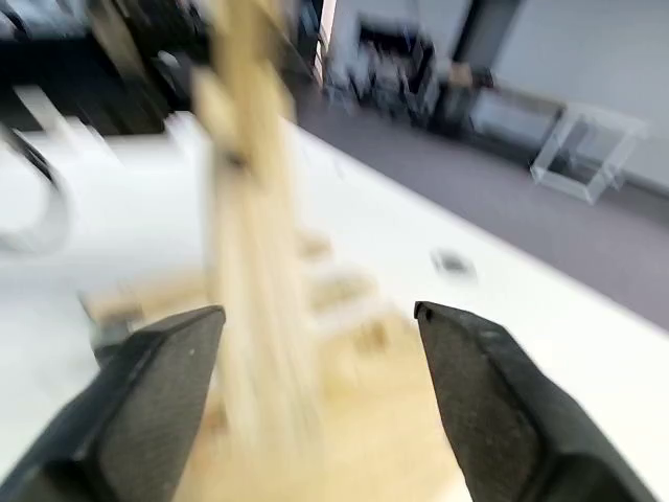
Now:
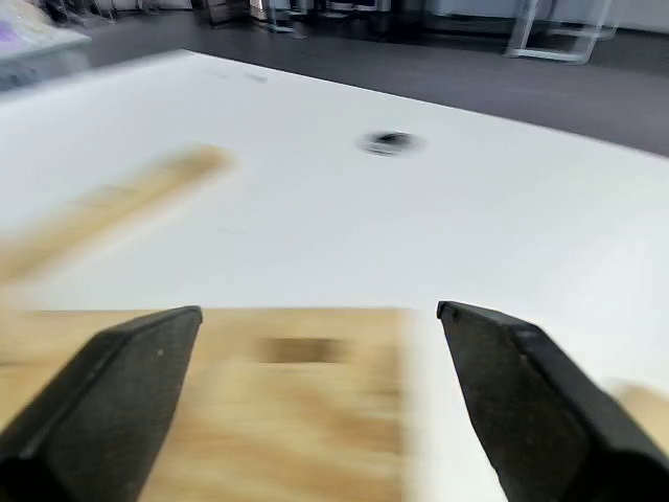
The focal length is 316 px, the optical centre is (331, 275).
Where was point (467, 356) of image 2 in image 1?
on the gripper
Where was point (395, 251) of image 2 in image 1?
hidden
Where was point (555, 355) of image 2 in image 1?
on the gripper
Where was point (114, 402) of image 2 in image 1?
on the gripper
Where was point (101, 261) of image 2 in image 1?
hidden
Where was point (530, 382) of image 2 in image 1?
on the gripper
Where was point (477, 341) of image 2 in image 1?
on the gripper
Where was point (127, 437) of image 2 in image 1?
on the gripper
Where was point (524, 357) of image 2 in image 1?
on the gripper
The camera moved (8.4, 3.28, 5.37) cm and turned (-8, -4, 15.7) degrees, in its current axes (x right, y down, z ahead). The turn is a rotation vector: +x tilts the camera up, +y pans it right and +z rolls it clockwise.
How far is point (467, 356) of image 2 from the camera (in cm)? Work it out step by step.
In image 1: it moves with the camera, so can't triangulate
Depth by eye ≈ 8.6 cm
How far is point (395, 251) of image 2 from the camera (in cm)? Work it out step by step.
In image 1: hidden, so can't triangulate
Depth by eye ≈ 22.6 cm
